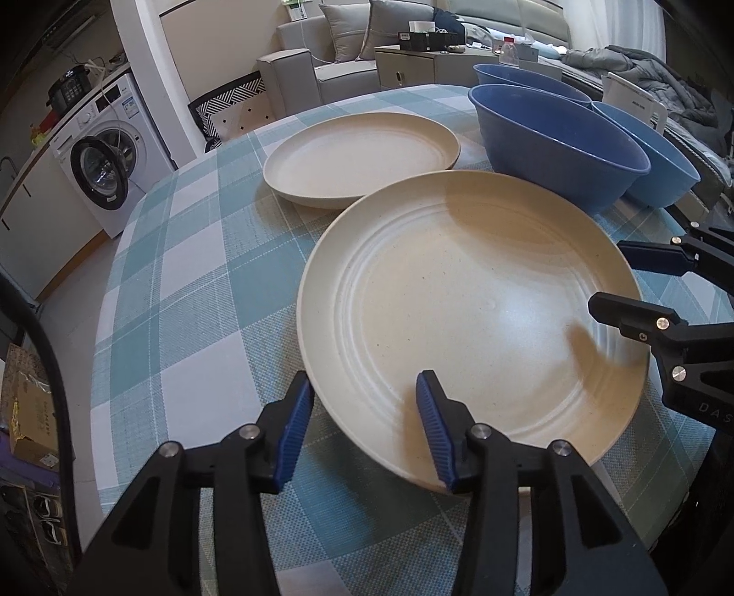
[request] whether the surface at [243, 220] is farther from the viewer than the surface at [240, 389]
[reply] Yes
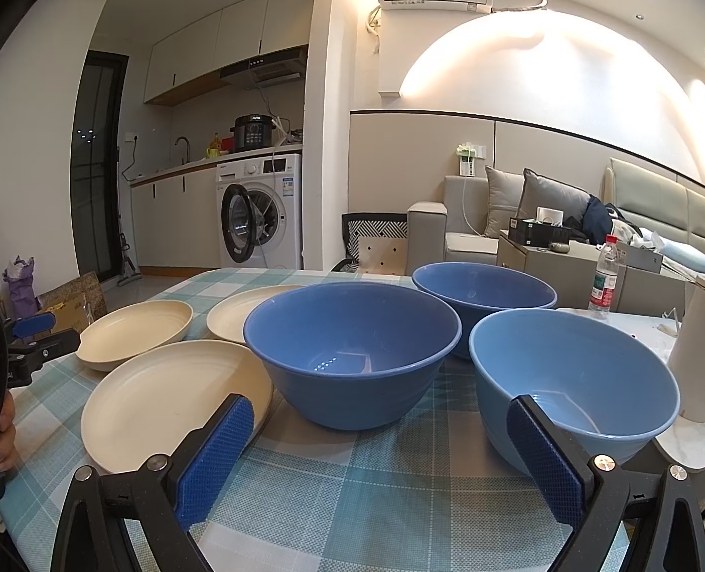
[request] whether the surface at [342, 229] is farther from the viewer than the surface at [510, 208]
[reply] Yes
